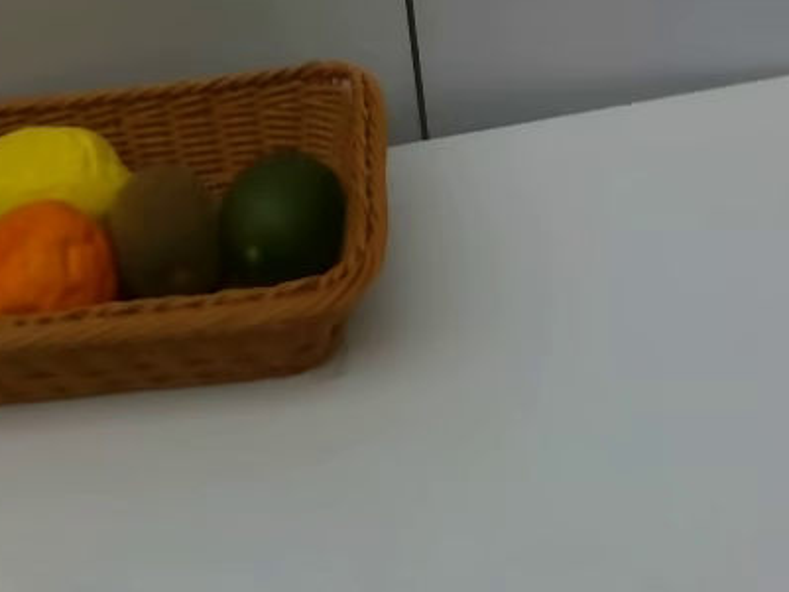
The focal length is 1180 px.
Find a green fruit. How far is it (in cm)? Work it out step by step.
Location: (286, 203)
Endpoints: (221, 217), (345, 217)
Span in the image = 345 - 221 = 124 px
Real span: about 5.6 cm
Depth = focal length * real span / span in the image = 1180 * 5.6 / 124 = 53.3 cm
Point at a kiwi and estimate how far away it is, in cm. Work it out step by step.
Location: (164, 215)
Endpoints: (111, 233), (217, 227)
Span in the image = sqrt((217 - 111)^2 + (233 - 227)^2) = 106 px
Real span: about 4.7 cm
Depth = focal length * real span / span in the image = 1180 * 4.7 / 106 = 52.3 cm
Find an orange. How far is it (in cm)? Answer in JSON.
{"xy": [46, 258], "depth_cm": 51.1}
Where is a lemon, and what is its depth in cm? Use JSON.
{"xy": [40, 164], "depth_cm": 56.3}
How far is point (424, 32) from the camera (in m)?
0.642
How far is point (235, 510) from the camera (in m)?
0.499
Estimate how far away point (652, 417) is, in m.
0.502
